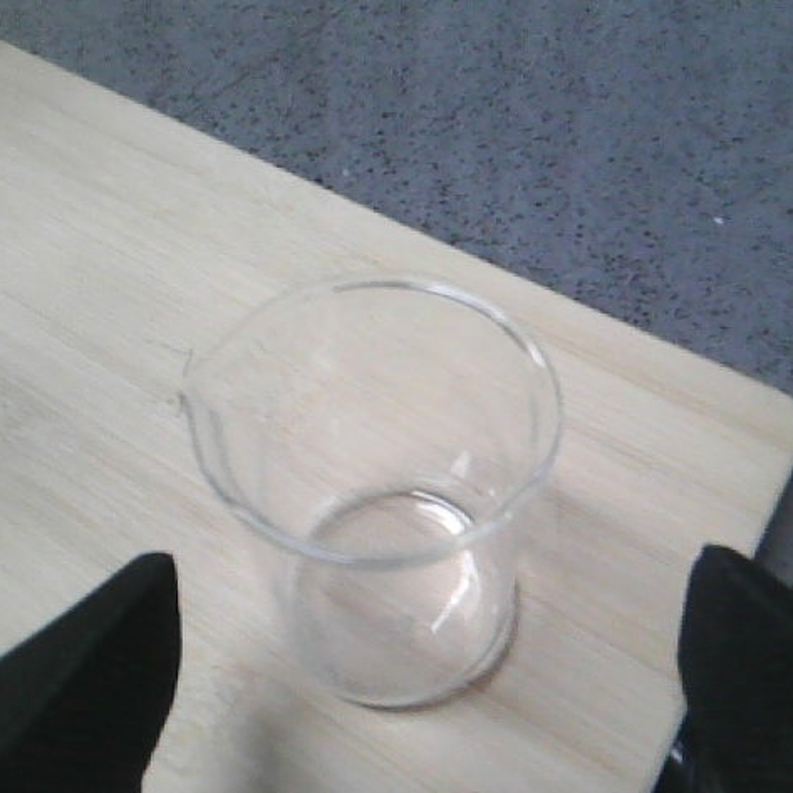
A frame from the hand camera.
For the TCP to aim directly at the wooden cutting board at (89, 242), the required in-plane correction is 9 centimeters to the left and 3 centimeters up.
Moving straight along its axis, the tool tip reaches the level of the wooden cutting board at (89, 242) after 12 centimeters.
